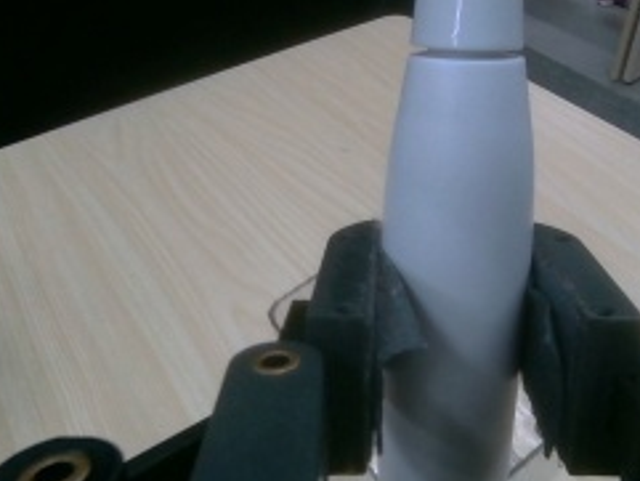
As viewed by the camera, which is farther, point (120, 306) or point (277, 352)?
point (120, 306)

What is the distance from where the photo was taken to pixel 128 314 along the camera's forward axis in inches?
15.13

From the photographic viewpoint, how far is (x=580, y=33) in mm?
1770

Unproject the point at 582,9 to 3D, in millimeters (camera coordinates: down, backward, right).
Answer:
(-803, -1884, 911)

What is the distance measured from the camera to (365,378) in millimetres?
74

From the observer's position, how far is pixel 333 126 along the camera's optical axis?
51.2 cm

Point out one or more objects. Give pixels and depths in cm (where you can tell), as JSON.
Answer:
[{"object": "clear box", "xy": [535, 477]}, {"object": "white handle", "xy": [458, 240], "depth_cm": 8.3}]

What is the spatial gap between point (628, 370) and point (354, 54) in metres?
0.569

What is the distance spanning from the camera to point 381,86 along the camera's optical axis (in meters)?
0.553

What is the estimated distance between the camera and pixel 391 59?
58.7 centimetres

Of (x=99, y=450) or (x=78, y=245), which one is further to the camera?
(x=78, y=245)

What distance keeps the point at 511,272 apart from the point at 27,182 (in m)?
0.488

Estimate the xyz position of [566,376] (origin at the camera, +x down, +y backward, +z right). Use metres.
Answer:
(0.018, -0.074, 0.033)

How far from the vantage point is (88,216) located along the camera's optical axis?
0.457 m

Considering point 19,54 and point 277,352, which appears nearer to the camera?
point 277,352

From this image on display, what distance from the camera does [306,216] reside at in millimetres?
432

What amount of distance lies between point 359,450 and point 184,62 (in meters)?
0.639

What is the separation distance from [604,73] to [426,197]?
1.786 meters
